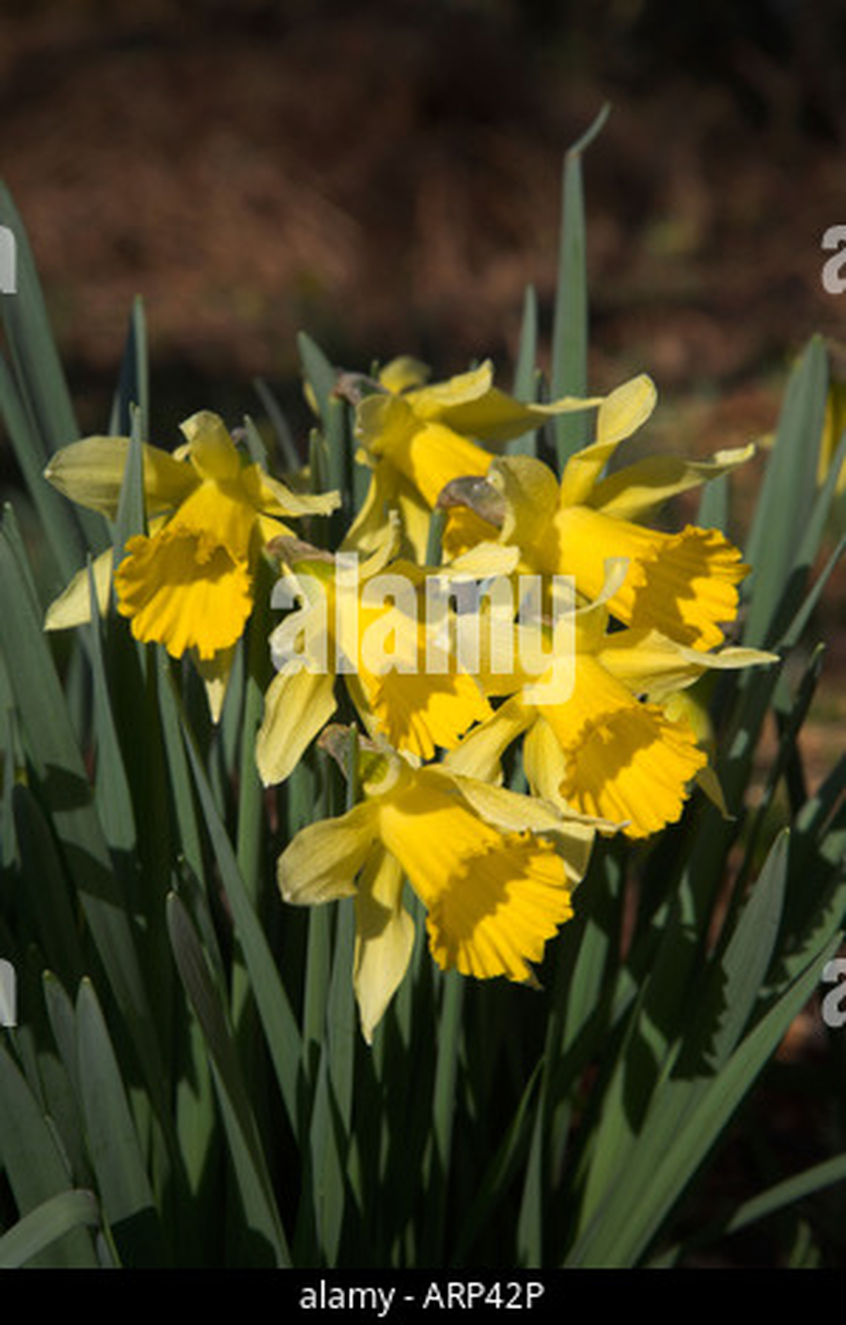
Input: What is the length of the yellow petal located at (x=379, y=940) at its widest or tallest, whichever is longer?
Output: 0.047 metres
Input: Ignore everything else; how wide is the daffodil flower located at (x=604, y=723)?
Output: 0.079 metres
